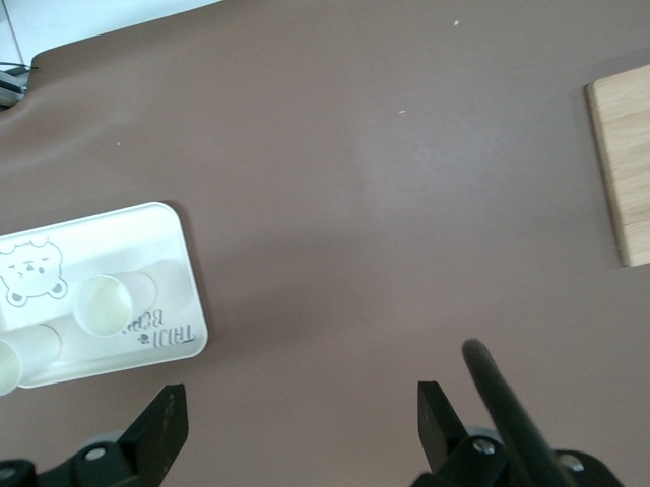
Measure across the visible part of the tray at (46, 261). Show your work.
Real span ~ 22.3 cm
Edges: (78, 219), (113, 371)
Span in the image = sqrt((113 - 78)**2 + (371 - 219)**2) = 156 px
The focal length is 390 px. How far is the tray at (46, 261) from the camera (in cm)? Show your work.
Distance from the camera = focal length * real span / span in the image = 390 * 22.3 / 156 = 55.8 cm
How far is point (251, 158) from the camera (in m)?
0.523
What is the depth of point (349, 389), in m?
0.548
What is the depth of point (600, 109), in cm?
47.6
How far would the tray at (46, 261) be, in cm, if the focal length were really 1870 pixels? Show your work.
Distance from the camera = focal length * real span / span in the image = 1870 * 22.3 / 156 = 267.3 cm
